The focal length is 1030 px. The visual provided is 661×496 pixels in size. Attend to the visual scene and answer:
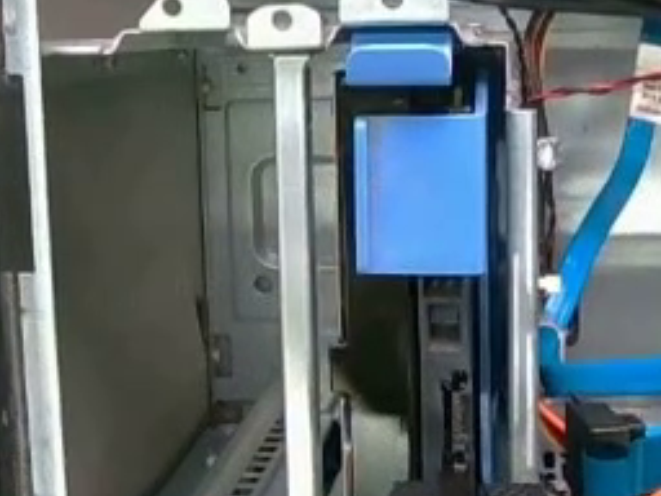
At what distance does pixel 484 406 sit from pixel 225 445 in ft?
0.44

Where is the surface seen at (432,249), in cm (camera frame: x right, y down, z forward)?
(1.7, 0.0, 16.8)

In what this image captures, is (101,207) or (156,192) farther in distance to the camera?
(156,192)

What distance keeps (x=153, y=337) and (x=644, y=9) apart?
0.15 meters

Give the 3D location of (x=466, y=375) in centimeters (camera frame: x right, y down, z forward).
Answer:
(2.3, 2.2, 17.7)

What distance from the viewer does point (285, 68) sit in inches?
6.60

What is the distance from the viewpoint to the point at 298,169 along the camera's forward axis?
6.75 inches

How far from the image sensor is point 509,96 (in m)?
0.17

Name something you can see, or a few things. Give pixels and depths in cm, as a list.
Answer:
- metal drive cage (298, 303): 17.6 cm

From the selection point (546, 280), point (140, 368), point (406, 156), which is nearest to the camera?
point (406, 156)

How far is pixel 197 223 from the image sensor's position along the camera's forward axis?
1.074ft

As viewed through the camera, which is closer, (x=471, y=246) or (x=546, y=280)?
(x=471, y=246)

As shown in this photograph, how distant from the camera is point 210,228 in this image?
1.096 feet

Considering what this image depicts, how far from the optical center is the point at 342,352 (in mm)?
179

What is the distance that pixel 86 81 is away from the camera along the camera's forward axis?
0.776ft

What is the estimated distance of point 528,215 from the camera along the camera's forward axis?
17.5 centimetres

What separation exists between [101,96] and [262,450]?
0.11m

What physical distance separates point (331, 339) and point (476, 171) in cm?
4.0
